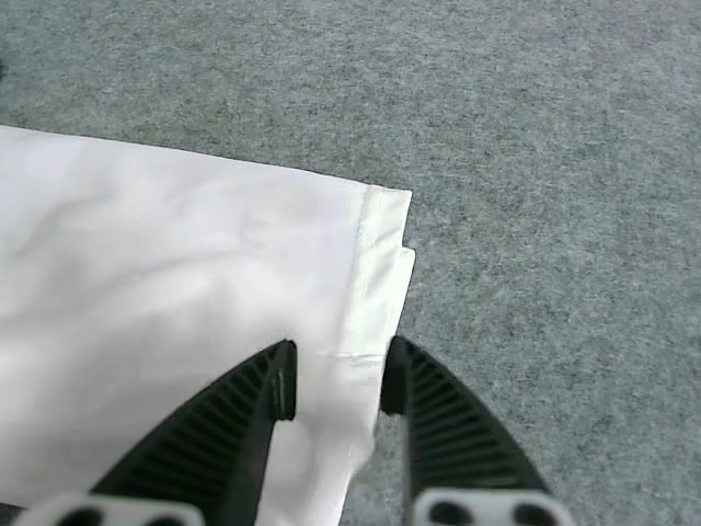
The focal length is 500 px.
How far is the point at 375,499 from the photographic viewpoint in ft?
0.565

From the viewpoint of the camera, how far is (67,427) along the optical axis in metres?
0.177

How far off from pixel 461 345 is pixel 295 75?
0.176 meters

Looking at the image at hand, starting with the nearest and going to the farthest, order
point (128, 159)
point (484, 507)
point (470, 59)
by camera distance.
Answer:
point (484, 507) < point (128, 159) < point (470, 59)

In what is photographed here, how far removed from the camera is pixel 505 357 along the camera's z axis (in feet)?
0.657

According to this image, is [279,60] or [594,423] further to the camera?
[279,60]

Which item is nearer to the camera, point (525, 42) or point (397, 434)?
point (397, 434)

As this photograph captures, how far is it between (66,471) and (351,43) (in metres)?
0.258

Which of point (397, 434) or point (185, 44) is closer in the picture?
point (397, 434)

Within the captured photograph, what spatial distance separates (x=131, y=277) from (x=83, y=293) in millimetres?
19

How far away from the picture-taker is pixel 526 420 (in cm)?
18.8

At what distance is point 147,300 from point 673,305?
0.223 m

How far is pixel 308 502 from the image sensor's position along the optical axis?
0.170 meters

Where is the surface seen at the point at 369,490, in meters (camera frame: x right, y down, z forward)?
(0.009, 0.081, 0.174)

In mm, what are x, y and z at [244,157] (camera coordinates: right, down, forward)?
(-49, -50, 247)

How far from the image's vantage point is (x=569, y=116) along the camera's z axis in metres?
0.274

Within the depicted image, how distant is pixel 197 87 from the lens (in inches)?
10.71

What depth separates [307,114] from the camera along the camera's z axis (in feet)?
0.870

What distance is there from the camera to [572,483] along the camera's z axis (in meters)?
0.178

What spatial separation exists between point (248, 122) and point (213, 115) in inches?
0.75

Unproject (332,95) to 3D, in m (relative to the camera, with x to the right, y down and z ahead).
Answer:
(-0.006, -0.089, 0.273)

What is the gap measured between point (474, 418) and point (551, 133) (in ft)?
0.701

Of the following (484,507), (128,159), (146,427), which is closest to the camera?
(484,507)
